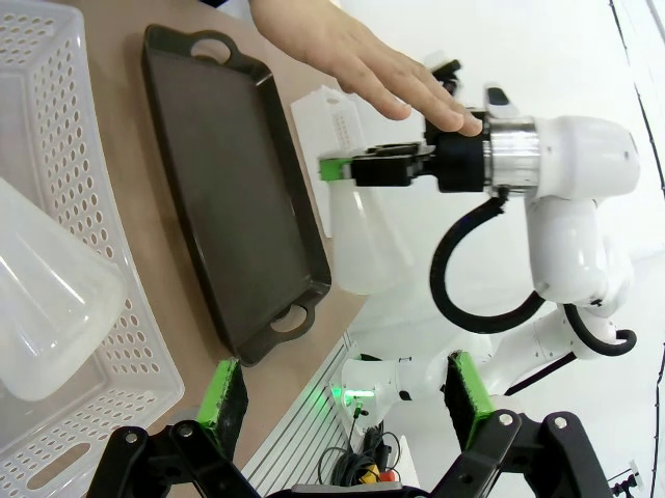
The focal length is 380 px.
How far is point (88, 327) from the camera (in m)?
0.160
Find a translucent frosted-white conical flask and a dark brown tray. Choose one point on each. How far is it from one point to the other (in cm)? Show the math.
Translucent frosted-white conical flask: at (370, 256), depth ≈ 43.5 cm
Dark brown tray: at (239, 191), depth ≈ 46.9 cm
Offset across the image ≈ 18.3 cm
Depth offset = 46.9 − 43.5 = 3.4 cm
Straight-line distance = √(offset across the image² + depth offset²) = √(18.3² + 3.4²) = 18.6 cm
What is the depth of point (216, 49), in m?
0.460
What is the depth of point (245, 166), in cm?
49.3
